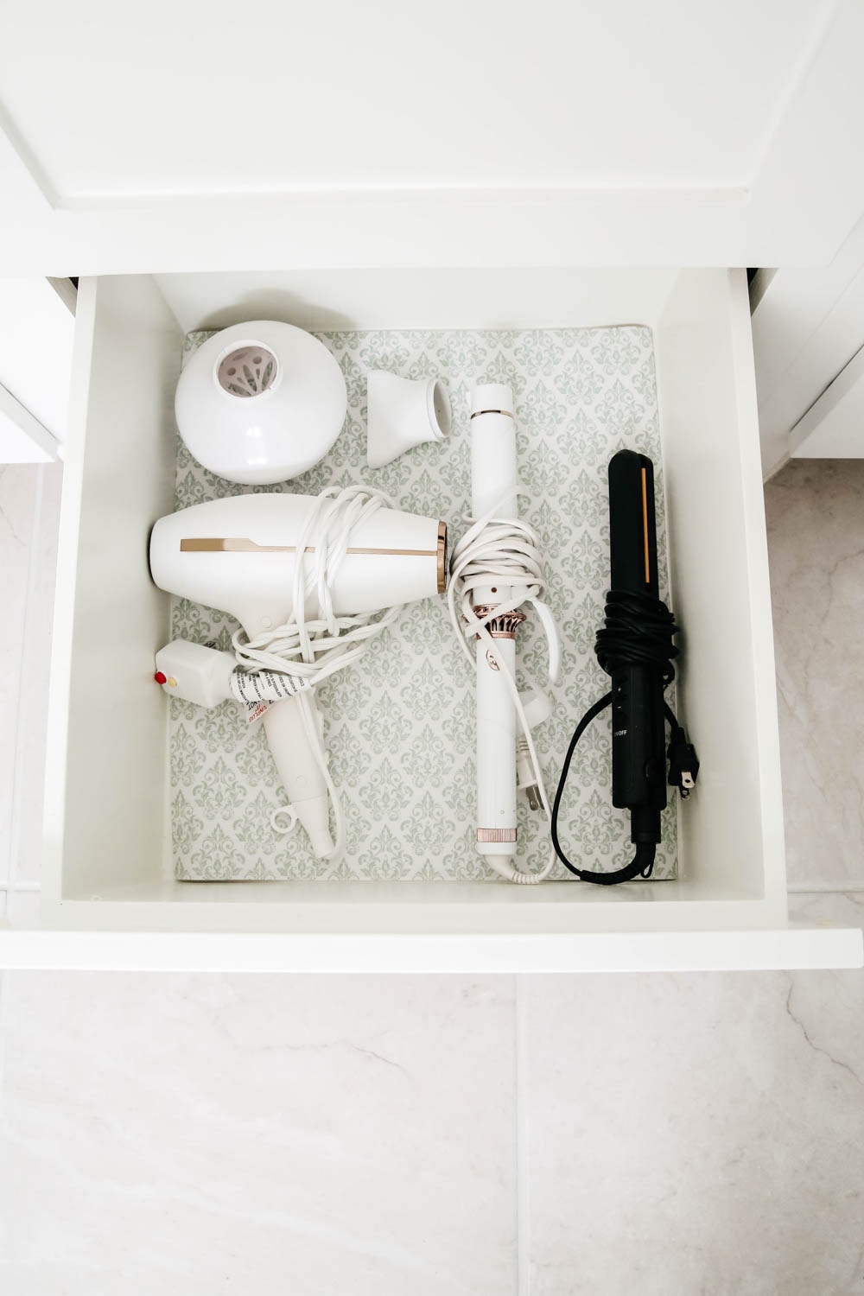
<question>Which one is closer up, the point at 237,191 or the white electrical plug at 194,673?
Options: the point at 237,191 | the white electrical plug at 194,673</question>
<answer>the point at 237,191</answer>
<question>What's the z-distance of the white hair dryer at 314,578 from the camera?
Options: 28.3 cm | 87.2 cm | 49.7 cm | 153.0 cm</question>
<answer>87.2 cm</answer>
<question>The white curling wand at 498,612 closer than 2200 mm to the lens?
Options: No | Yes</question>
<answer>Yes</answer>
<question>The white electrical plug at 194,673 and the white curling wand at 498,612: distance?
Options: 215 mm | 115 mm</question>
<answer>215 mm</answer>
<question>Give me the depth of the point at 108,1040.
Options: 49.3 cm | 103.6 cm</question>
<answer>103.6 cm</answer>
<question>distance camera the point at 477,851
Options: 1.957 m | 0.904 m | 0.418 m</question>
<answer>0.904 m</answer>
